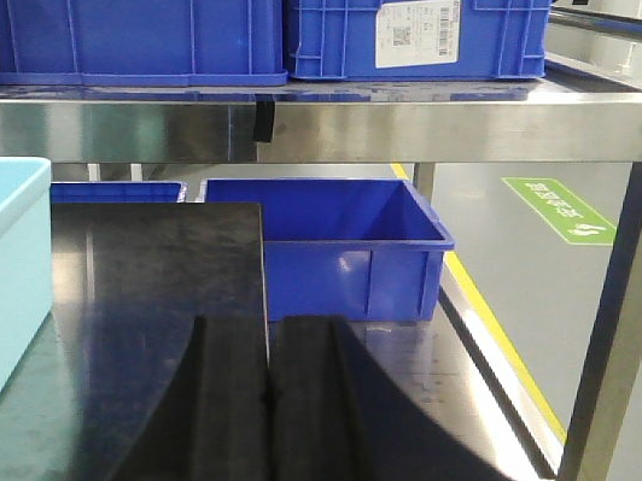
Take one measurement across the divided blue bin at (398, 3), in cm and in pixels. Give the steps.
True size ≈ 30.2 cm
Edges: (285, 3), (550, 3)
Size in pixels = 550 - 285 = 265 px
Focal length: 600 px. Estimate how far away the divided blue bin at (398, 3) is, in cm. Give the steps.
Depth = focal length * true size / size in pixels = 600 * 30.2 / 265 = 68.4 cm
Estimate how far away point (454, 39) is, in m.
0.698
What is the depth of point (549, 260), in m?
1.975
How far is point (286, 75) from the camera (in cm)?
69.7
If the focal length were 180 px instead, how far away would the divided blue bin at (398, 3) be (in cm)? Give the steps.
Depth = focal length * true size / size in pixels = 180 * 30.2 / 265 = 20.5 cm
